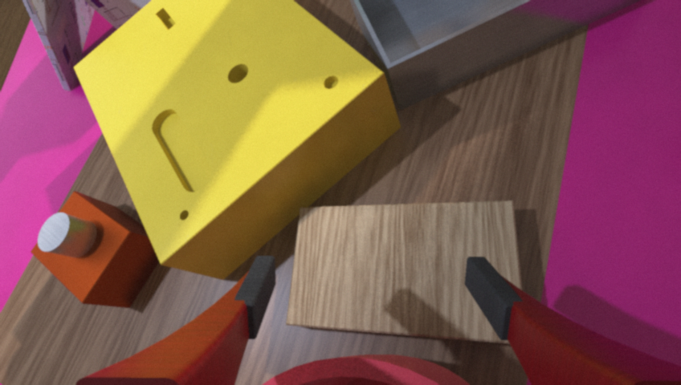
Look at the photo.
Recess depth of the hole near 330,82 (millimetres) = 4
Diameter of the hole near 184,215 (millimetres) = 5
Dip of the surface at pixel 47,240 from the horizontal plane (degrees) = 0
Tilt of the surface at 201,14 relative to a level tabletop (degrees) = 0
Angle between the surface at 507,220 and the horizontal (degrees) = 0
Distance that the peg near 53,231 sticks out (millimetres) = 17
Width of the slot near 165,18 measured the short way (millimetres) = 7
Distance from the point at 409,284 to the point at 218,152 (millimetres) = 119
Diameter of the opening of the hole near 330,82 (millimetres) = 8
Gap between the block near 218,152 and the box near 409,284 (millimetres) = 6
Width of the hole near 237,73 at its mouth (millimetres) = 14
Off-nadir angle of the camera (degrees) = 28
